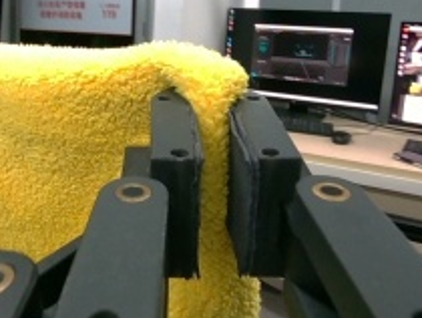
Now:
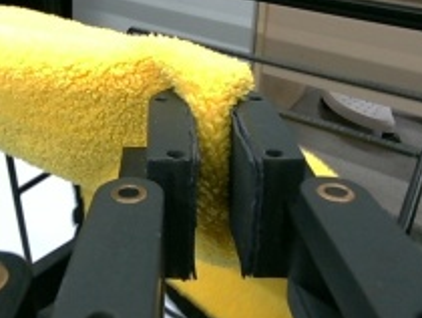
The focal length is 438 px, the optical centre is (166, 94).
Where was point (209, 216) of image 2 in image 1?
moved
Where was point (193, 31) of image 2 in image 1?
hidden
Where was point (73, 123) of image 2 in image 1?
moved
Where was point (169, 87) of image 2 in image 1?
moved
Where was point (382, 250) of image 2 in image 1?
on the gripper
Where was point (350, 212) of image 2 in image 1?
on the gripper
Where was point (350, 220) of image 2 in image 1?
on the gripper
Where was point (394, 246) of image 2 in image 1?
on the gripper
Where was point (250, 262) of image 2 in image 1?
on the gripper
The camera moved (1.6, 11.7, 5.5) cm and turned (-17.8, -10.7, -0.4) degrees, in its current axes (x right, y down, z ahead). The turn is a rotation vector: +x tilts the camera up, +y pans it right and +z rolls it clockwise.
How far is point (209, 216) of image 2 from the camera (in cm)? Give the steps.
Match in image 1: it moved, so can't triangulate
Depth ≈ 9.1 cm
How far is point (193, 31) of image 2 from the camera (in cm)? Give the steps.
Match in image 1: hidden, so can't triangulate
Depth ≈ 165.1 cm
